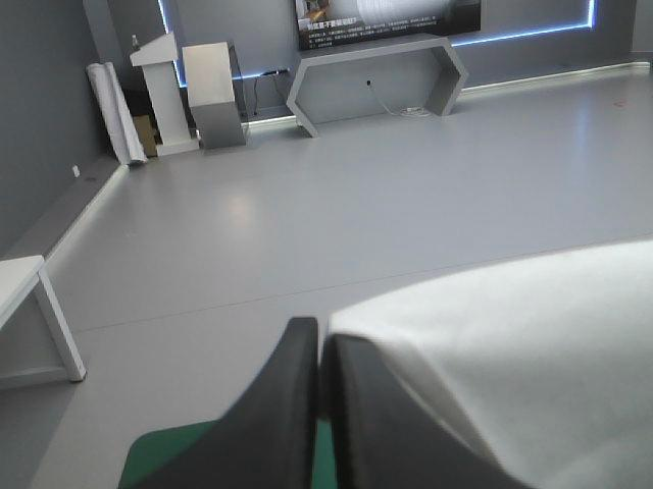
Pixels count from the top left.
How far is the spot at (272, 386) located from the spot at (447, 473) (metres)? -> 0.033 m
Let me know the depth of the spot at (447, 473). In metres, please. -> 0.061 m
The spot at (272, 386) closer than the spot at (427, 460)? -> nope
